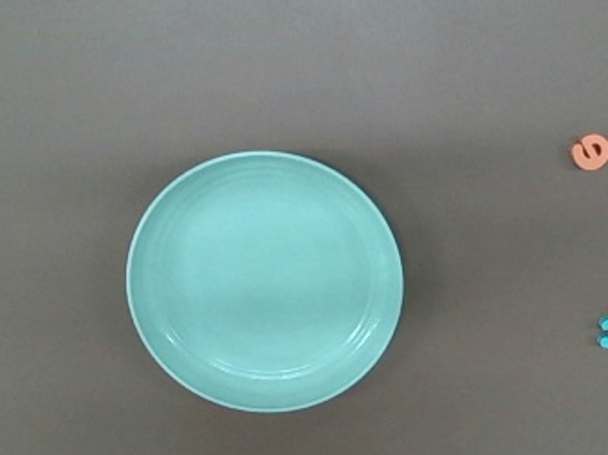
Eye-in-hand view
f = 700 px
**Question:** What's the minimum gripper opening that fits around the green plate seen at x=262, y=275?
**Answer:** about 19.7cm

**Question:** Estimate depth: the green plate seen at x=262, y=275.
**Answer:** about 52.1cm

